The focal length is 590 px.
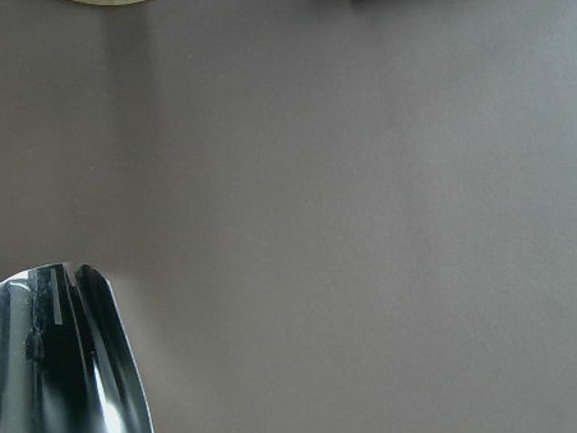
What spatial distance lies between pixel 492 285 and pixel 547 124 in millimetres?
97

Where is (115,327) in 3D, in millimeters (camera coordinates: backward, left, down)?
(-302, 90, 58)

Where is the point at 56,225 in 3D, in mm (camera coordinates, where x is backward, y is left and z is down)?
(-326, 131, 5)

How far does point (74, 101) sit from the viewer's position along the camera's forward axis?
33.1cm

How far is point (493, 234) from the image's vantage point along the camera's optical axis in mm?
341

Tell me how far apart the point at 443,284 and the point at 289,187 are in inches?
4.06

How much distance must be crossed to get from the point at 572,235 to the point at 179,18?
0.255 meters

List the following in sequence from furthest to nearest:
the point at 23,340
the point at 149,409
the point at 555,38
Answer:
1. the point at 555,38
2. the point at 149,409
3. the point at 23,340

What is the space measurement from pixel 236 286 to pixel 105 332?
0.076 m

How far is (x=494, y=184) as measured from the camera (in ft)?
1.125

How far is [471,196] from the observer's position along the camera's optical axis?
342mm

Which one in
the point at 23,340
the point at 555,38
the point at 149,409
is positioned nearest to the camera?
the point at 23,340

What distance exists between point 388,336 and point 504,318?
0.218 ft

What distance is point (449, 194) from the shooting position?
341 millimetres

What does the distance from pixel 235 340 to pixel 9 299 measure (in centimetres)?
12.4

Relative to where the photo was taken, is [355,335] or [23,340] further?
[355,335]

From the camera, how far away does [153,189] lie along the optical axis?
0.331m

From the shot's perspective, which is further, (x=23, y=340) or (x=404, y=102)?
(x=404, y=102)

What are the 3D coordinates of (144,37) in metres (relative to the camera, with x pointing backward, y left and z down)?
(-0.336, 0.082, -0.102)

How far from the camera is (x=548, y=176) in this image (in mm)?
345

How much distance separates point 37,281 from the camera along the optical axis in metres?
0.315

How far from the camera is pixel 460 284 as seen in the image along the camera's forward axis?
33.9 centimetres

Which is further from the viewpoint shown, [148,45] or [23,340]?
[148,45]
